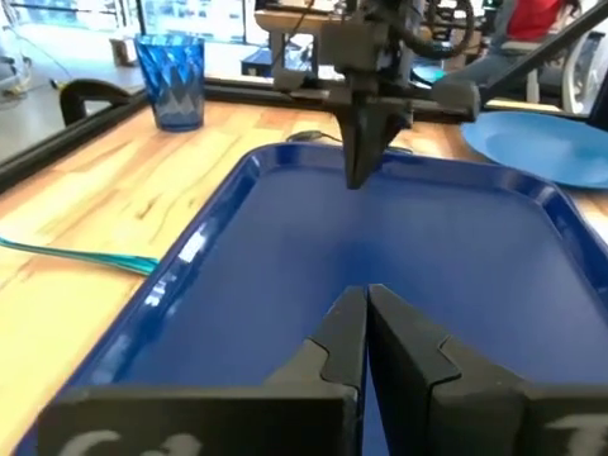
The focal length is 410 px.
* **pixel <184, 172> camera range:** 47.0 cm
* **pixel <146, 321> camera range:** 26.4 cm
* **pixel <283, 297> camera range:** 30.2 cm
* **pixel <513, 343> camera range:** 27.0 cm
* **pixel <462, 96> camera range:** 30.6 cm
